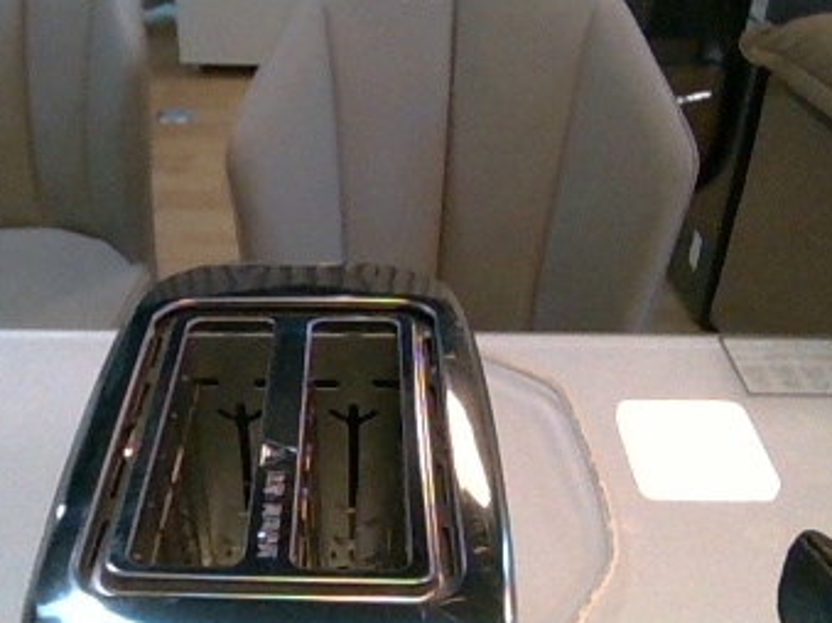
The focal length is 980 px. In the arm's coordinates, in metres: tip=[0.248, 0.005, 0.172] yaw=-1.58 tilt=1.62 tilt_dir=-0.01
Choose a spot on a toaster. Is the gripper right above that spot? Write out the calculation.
Toaster: pixel (271, 553)
Spot straight below the gripper: below the picture
Offset right in the picture ≈ -0.022 m
Offset up in the picture ≈ 0.166 m
Picture right, in the arm's axes = (cos(yaw), sin(yaw)) = (cos(-1.58), sin(-1.58)) = (-0.009, -1.000)
Picture up, in the arm's axes = (-sin(yaw), cos(yaw)) = (1.000, -0.009)
Move = offset right × picture right + offset up × picture up = -0.022 × (-0.009, -1.000) + 0.166 × (1.000, -0.009) = (0.166, 0.021) m
Goal = tip + move = (0.248, 0.005) + (0.166, 0.021) = (0.414, 0.026) m
Distance to move = √(0.166² + 0.021²) = 0.167 m
Lined up (within 0.02 m)? 0.167 ≥ 0.02, so no
